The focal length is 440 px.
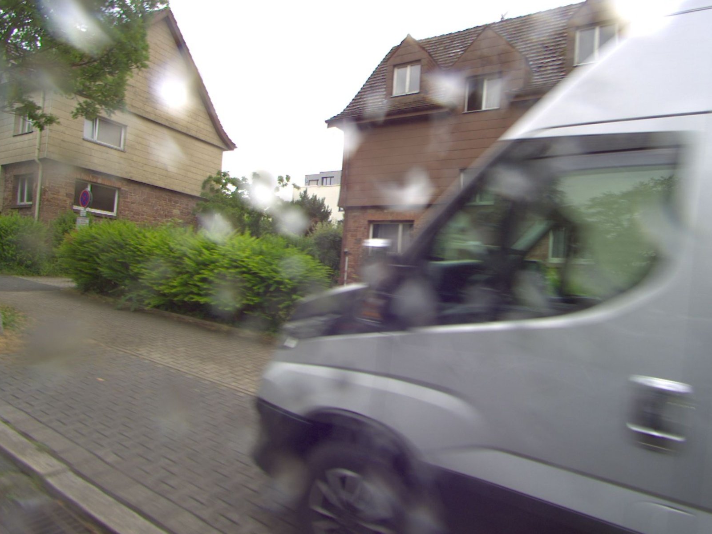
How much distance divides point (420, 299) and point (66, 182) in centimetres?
1988

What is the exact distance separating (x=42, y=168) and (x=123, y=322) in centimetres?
1301

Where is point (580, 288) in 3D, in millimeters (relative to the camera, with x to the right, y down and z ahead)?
(802, 73, 1541)

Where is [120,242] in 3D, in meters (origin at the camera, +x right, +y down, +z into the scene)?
(-4.98, -0.49, 9.46)

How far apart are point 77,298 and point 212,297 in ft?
13.5

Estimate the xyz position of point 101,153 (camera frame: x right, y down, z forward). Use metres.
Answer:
(-10.47, -4.47, 18.52)

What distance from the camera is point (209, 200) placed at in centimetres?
2147

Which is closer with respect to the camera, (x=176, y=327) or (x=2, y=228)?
(x=176, y=327)

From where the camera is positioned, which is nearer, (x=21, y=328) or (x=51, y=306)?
(x=21, y=328)

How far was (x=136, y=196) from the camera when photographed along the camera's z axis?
2002 centimetres

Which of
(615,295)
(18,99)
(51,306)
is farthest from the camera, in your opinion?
(51,306)

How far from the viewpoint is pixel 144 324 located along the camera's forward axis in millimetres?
7886

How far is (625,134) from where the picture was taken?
5.14 feet

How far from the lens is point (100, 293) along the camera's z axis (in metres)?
11.0

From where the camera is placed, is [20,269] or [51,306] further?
[20,269]

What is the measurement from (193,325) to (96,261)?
10.7 feet

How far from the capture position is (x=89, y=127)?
18497 millimetres

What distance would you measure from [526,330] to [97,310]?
9.33m

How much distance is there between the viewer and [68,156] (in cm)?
1752

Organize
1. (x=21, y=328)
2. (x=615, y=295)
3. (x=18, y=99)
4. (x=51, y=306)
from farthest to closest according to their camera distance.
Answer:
(x=51, y=306) > (x=18, y=99) > (x=21, y=328) > (x=615, y=295)

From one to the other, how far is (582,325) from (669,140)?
0.66m

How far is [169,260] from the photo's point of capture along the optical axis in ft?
29.1

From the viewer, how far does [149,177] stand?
20.3 meters
